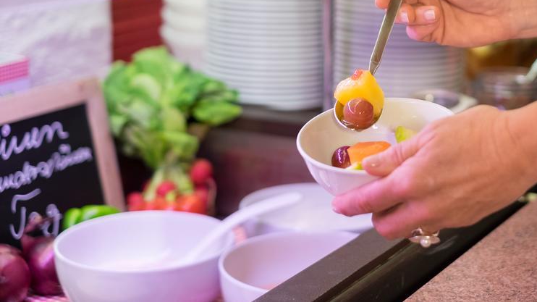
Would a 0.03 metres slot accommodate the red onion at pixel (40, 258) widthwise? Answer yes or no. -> No.
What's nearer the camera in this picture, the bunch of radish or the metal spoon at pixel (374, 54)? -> metal spoon
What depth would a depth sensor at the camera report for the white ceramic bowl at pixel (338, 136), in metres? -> 1.2
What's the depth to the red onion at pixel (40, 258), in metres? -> 1.3
